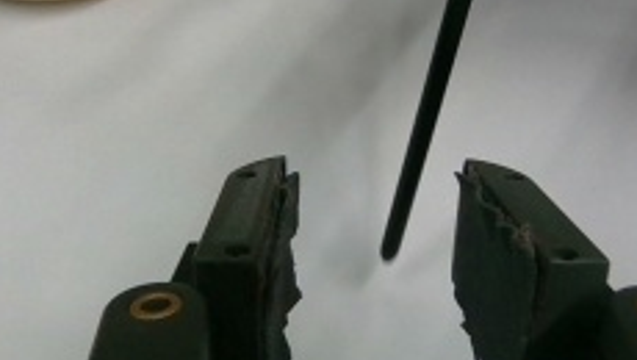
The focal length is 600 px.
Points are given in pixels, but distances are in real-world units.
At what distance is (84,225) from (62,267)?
0.016 metres

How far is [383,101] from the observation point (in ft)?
0.776

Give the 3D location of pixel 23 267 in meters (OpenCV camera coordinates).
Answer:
(-0.094, 0.028, 0.190)

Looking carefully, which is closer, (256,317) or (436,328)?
(256,317)

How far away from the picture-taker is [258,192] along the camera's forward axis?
0.307 feet

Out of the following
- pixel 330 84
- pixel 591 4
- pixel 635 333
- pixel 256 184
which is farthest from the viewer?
pixel 591 4

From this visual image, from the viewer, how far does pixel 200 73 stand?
23.9cm

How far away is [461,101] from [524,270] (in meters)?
0.170

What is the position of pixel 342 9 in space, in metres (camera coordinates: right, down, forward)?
(0.010, -0.074, 0.264)

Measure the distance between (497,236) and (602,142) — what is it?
0.170 m

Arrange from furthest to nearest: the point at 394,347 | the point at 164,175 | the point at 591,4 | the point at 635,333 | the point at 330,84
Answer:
the point at 591,4, the point at 330,84, the point at 164,175, the point at 394,347, the point at 635,333

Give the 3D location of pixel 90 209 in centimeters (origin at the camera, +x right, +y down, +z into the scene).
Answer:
(-7.7, 1.0, 20.3)

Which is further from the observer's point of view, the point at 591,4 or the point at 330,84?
the point at 591,4

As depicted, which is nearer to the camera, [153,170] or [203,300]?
[203,300]

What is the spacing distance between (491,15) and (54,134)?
0.619ft

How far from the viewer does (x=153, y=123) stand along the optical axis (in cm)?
22.4

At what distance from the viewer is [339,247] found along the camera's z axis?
20.0cm

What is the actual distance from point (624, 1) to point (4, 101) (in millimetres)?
271

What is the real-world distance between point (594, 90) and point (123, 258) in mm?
195

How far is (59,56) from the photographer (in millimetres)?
240

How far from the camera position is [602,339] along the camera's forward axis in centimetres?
7.1

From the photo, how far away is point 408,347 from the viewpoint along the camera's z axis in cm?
18.3

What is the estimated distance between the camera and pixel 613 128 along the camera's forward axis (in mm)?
237
